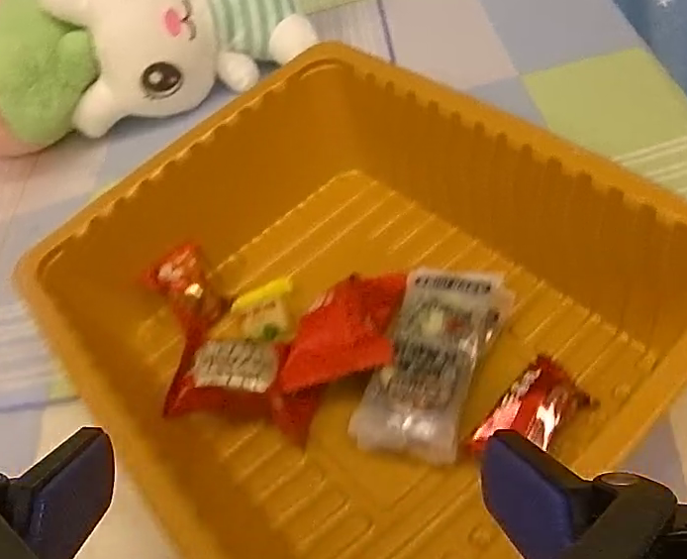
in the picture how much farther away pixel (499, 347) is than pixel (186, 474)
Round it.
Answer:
5 centimetres
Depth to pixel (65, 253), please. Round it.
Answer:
35 centimetres
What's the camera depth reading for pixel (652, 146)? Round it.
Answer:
37 centimetres
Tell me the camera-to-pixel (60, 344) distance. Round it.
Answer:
30 centimetres
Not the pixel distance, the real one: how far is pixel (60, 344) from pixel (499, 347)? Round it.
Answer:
19 centimetres
